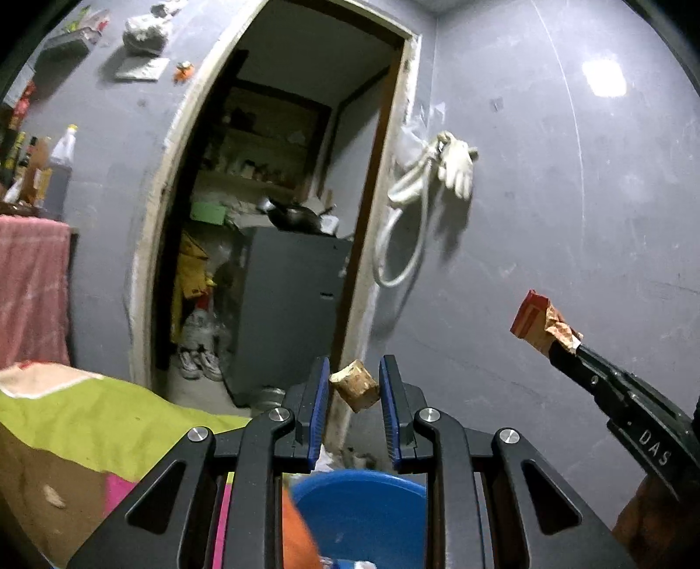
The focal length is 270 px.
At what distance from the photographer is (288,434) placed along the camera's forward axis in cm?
6.9

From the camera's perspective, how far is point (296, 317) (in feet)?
3.879

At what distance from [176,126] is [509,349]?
104.7cm

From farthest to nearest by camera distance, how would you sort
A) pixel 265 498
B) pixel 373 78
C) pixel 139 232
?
pixel 373 78 > pixel 139 232 > pixel 265 498

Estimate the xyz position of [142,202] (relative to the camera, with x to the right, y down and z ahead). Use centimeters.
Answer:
(-54.8, -24.2, 51.4)

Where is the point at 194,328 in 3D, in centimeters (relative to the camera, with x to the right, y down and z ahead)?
(-92.7, 19.4, 138.4)

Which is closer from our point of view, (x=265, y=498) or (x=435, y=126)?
(x=265, y=498)

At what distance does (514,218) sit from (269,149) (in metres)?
1.847

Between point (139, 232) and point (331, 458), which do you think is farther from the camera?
point (331, 458)

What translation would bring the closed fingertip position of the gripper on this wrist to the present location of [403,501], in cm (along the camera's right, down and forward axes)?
(9.0, 32.4, 22.8)

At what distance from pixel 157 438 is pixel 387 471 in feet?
2.843

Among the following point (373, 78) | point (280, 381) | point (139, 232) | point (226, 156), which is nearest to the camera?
point (139, 232)

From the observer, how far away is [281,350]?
3.817 feet

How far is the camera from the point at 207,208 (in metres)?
1.546

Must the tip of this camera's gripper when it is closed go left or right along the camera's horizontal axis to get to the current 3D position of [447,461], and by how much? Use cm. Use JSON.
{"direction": "right", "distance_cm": 2.5}

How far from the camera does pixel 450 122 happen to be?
31.09 inches

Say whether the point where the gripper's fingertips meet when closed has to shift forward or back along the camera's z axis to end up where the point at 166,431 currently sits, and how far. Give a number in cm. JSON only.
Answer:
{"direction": "forward", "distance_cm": 11.4}

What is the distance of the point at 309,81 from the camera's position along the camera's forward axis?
1.539 metres

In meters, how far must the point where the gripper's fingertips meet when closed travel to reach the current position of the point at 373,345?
0.828

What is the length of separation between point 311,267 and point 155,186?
0.758 metres

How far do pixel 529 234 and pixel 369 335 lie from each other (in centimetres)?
60.9

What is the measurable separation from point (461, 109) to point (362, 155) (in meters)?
0.738

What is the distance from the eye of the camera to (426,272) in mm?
844

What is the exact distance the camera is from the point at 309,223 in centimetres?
133.7

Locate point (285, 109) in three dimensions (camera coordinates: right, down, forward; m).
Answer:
(-0.543, -1.511, 1.760)

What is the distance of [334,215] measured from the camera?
1581mm
